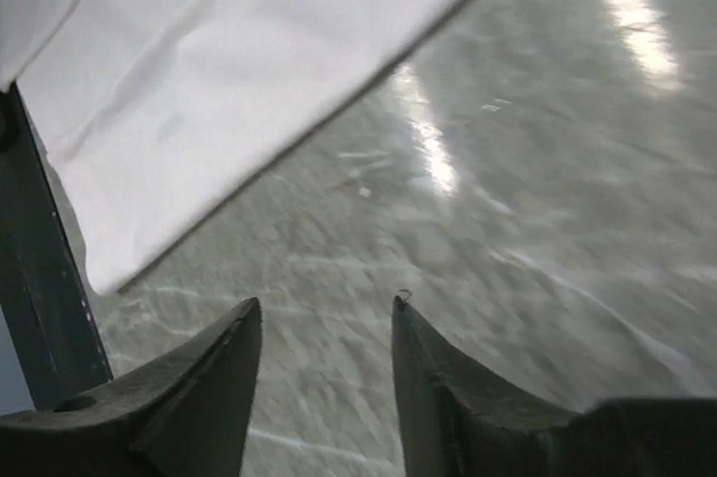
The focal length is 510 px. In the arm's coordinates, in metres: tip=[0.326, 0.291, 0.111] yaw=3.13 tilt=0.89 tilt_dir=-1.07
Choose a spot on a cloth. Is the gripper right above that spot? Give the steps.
Cloth: at (194, 55)
Spot straight below the gripper: (446, 265)
Error right in the picture ≈ -0.156 m
Error up in the picture ≈ 0.112 m
Picture right, in the arm's axes = (cos(yaw), sin(yaw)) = (cos(3.13), sin(3.13)) = (-1.000, 0.012)
Picture up, in the arm's axes = (-sin(yaw), cos(yaw)) = (-0.012, -1.000)
Move = error right × picture right + error up × picture up = -0.156 × (-1.000, 0.012) + 0.112 × (-0.012, -1.000) = (0.155, -0.114) m
New position = tip + move = (0.326, 0.291) + (0.155, -0.114) = (0.481, 0.177) m
Distance to move = √(0.155² + (-0.114)²) = 0.192 m
Lined up (within 0.02 m)? 0.192 ≥ 0.02, so no
